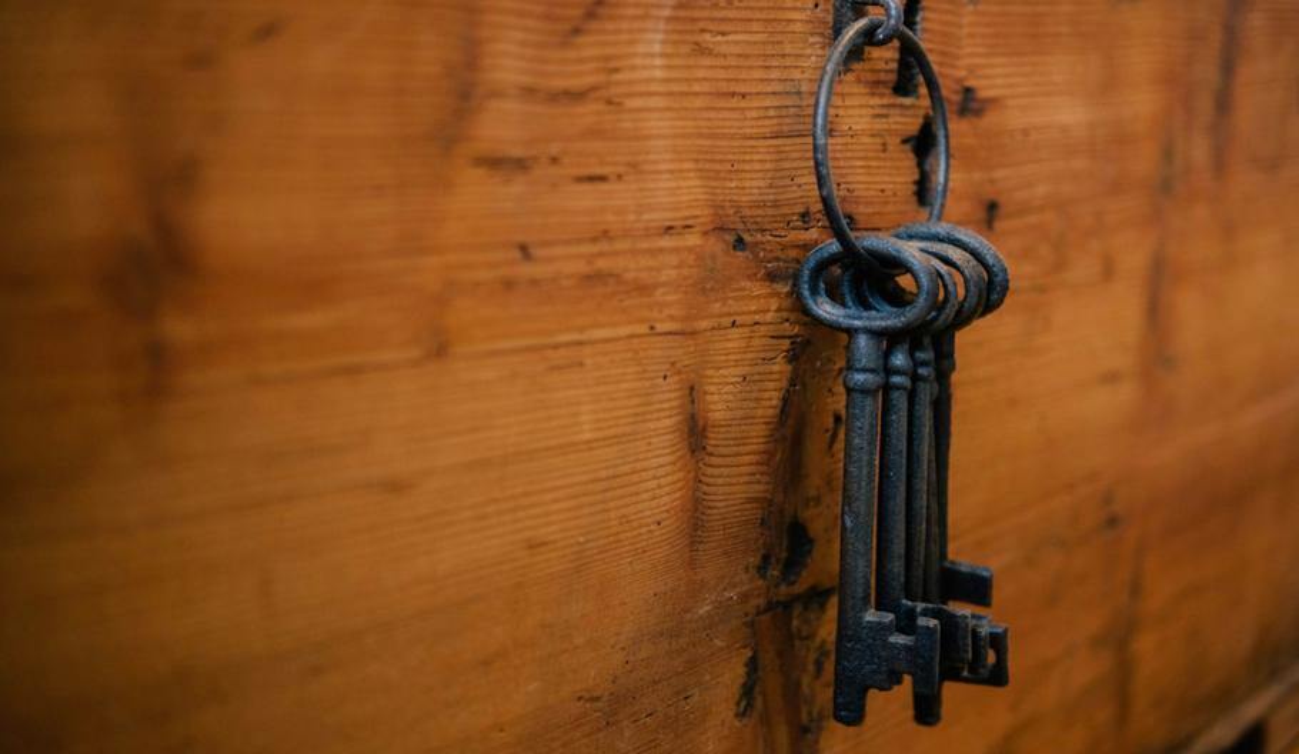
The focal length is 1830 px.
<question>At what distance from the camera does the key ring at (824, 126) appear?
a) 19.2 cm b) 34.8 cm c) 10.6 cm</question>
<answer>b)</answer>
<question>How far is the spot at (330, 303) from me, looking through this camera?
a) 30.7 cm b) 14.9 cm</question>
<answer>a)</answer>
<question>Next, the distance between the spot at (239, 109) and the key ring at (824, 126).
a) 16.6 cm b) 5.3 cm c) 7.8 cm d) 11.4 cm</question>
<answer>d)</answer>
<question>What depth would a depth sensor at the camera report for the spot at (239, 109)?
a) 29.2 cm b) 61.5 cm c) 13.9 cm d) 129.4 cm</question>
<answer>a)</answer>
